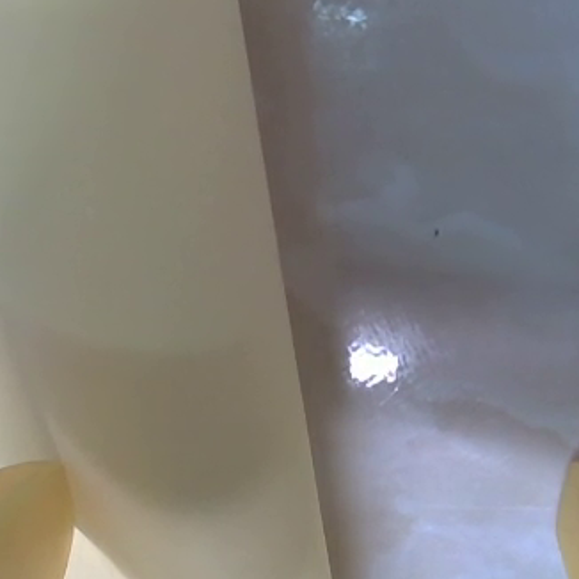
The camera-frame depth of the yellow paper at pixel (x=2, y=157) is 8.4 centimeters.
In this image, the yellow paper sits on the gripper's left.
